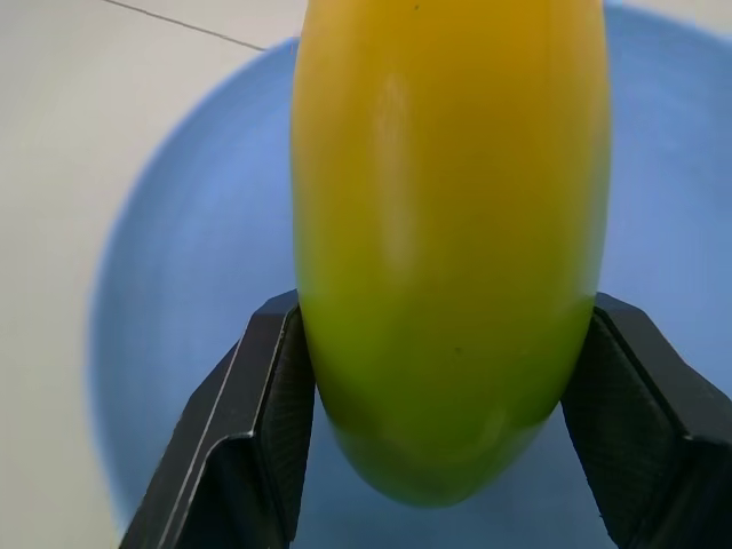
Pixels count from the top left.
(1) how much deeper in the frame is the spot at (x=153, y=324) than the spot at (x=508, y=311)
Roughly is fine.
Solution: Approximately 6 cm
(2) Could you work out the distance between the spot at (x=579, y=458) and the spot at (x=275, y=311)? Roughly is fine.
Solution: Approximately 6 cm
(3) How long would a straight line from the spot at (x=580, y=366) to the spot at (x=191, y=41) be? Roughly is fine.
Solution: Approximately 22 cm
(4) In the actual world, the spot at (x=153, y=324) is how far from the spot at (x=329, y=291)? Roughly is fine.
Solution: Approximately 8 cm
